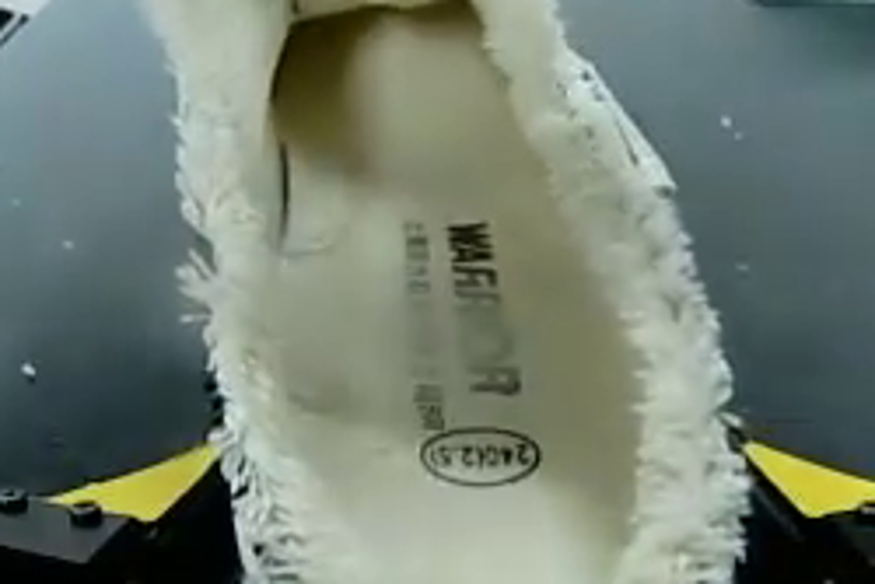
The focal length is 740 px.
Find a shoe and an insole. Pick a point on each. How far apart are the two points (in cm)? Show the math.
Shoe: pixel (488, 473), depth ≈ 10.7 cm
Insole: pixel (456, 365), depth ≈ 12.6 cm
Gap across the image ≈ 1.4 cm
Depth gap = 12.6 - 10.7 = 1.9 cm
Straight-line distance = √(gap across the image² + depth gap²) = √(1.4² + 1.9²) = 2.4 cm
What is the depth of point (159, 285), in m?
0.173
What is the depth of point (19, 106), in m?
0.259
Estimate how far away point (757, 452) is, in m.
0.102
